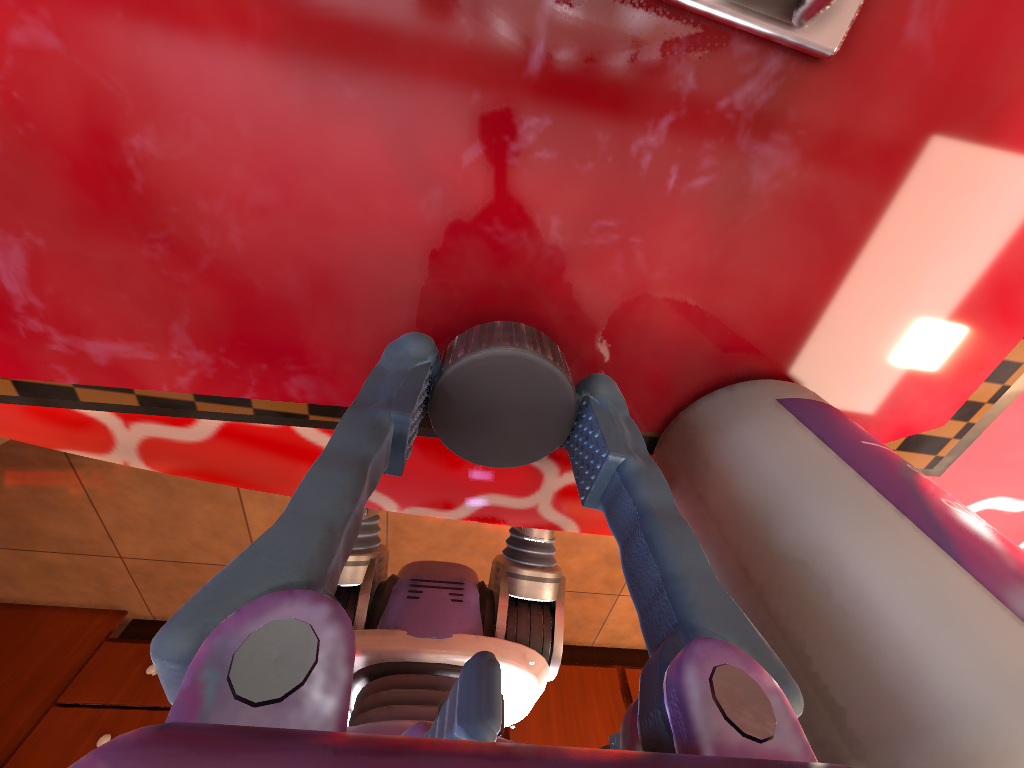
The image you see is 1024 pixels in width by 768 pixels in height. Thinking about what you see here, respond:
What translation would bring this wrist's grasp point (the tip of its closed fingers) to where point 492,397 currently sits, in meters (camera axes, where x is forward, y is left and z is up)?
(-0.015, 0.003, -0.001)

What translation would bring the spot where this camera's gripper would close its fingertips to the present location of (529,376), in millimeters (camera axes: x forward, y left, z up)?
(-18, -8, 5)

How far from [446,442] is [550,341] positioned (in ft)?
0.159

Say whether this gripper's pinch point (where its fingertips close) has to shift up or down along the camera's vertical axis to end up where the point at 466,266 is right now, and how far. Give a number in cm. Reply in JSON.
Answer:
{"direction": "up", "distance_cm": 4.5}

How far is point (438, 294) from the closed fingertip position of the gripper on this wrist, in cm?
4.5

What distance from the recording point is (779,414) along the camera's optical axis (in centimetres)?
14.3

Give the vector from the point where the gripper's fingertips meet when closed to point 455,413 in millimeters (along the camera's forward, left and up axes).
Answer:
(-12, 15, -6)

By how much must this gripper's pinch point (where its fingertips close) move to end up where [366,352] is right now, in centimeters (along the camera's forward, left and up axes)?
(2.1, 5.5, 1.6)

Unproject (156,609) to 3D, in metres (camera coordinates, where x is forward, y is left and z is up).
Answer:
(1.539, 1.406, -0.892)

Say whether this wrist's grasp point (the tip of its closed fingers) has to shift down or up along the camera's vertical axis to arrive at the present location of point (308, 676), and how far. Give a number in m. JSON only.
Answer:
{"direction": "down", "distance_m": 0.032}

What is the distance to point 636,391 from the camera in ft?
0.557

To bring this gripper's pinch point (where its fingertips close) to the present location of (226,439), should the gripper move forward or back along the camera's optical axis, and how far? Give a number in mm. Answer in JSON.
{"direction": "forward", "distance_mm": 45}

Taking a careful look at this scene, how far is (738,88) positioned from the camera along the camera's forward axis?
0.380 ft

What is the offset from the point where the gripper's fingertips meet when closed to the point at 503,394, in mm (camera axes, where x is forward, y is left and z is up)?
(-15, 0, 0)

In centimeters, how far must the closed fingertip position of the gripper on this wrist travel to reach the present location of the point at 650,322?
6.6

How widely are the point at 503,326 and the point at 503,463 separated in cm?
4.7

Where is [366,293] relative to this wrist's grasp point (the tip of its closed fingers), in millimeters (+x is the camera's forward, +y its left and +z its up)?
(9, 51, 36)

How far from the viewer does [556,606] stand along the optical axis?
2.265ft

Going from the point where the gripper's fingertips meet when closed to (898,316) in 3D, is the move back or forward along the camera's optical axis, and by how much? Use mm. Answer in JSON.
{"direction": "forward", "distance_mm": 19}

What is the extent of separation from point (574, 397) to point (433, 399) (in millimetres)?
44
